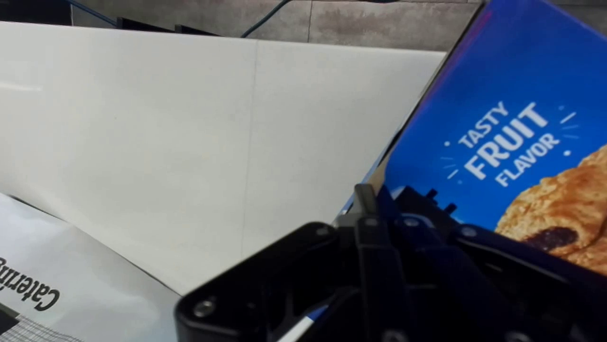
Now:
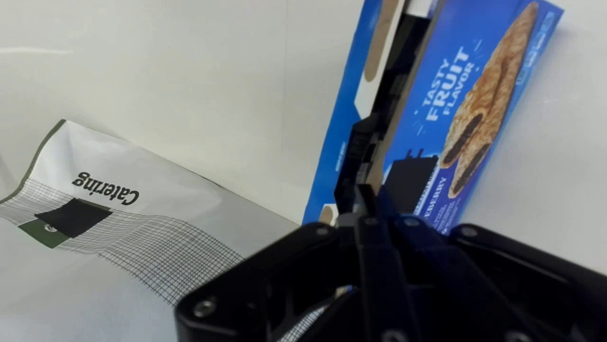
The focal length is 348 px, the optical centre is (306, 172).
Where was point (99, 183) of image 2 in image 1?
[15, 274]
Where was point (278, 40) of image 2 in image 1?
[242, 126]
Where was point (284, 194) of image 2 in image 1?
hidden
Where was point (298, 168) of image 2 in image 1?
hidden
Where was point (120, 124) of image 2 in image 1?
[55, 199]
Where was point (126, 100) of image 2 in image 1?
[63, 173]
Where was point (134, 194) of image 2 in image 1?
[54, 294]
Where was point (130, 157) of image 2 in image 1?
[60, 241]
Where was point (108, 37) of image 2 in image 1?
[48, 101]
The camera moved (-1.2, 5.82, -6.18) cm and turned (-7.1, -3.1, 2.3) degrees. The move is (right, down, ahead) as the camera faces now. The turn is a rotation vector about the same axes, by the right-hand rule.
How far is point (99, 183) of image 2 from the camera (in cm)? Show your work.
Match in image 1: (15, 274)
Lens distortion: small
Corrected for the turn = (15, 274) rotated by (7.1, 3.1, -2.3) degrees = (56, 236)
Parallax in y = 236 − 183 = 53 px
Pixels from centre = 236 − 172 = 64 px
Depth = (focal length × move down − pixels from centre × move ahead) ÷ parallax = (348 × 5.82 − 64 × (-6.18)) ÷ 53 = (2025.36 − (-395.52)) ÷ 53 = 2420.88 ÷ 53 = 45.7 cm
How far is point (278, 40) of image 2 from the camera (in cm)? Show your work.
Match in image 1: (242, 126)
Lens distortion: small
Corrected for the turn = (242, 126) rotated by (7.1, 3.1, -2.3) degrees = (257, 84)
Parallax in y = 84 − 40 = 44 px
Pixels from centre = 84 − 172 = -88 px
Depth = (focal length × move down − pixels from centre × move ahead) ÷ parallax = (348 × 5.82 − (-88) × (-6.18)) ÷ 44 = (2025.36 − 543.84) ÷ 44 = 1481.52 ÷ 44 = 33.7 cm
